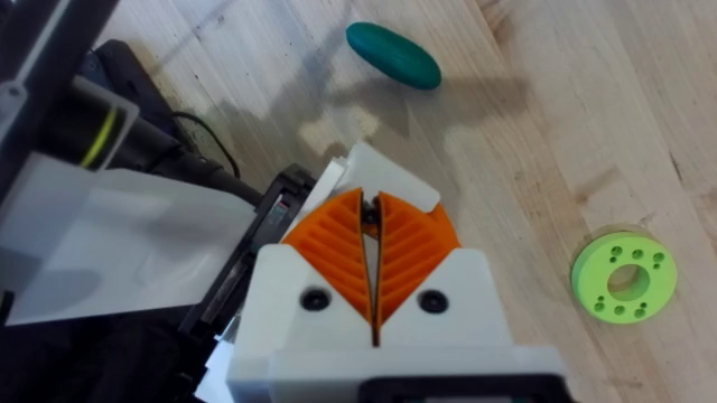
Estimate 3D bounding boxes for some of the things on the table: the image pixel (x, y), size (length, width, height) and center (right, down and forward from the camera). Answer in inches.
- lime green ring: [654, 284], [3.6, 3.4, 0.8], [9.7, 2.8, 15.3] in

